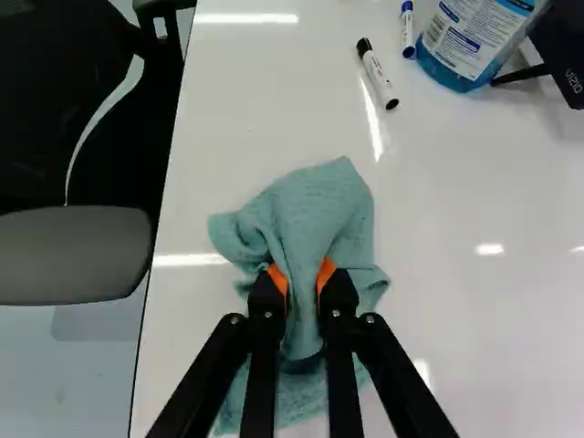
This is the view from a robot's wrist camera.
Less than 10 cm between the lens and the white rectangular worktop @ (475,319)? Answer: no
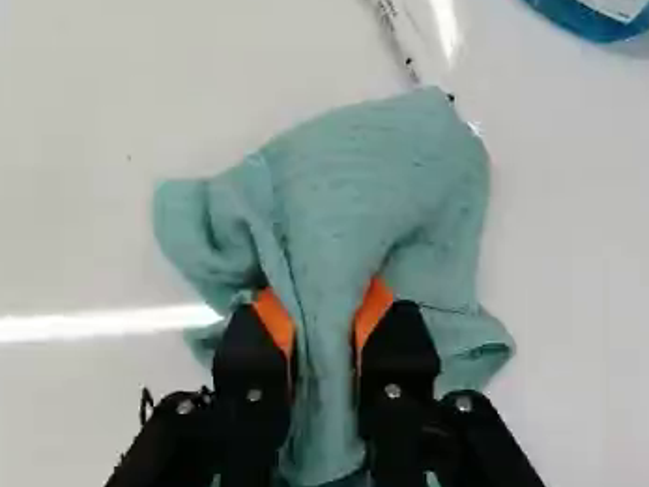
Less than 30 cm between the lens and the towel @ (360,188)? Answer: yes
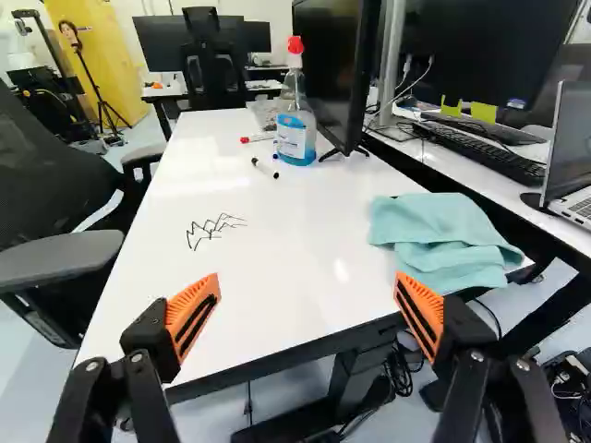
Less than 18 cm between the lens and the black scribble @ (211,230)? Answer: no
